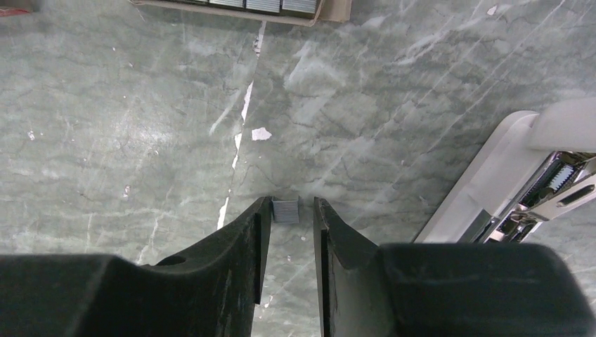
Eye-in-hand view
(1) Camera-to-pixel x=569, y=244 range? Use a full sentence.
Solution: The camera is separated from pixel x=569, y=244 by 16.2 centimetres.
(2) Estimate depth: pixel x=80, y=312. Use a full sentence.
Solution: The estimated depth of pixel x=80, y=312 from the camera is 3.1 centimetres.
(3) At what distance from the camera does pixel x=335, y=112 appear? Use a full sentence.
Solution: The depth of pixel x=335, y=112 is 13.4 centimetres.
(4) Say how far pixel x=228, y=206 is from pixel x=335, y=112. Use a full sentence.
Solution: The 3D distance between pixel x=228, y=206 and pixel x=335, y=112 comes to 7.0 centimetres.
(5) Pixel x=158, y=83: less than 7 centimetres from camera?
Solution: no
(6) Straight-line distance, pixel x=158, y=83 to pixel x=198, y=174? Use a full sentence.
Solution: The distance of pixel x=158, y=83 from pixel x=198, y=174 is about 4.4 centimetres.
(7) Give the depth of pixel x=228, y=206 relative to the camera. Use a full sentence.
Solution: The camera's distance to pixel x=228, y=206 comes out to 15.3 centimetres.
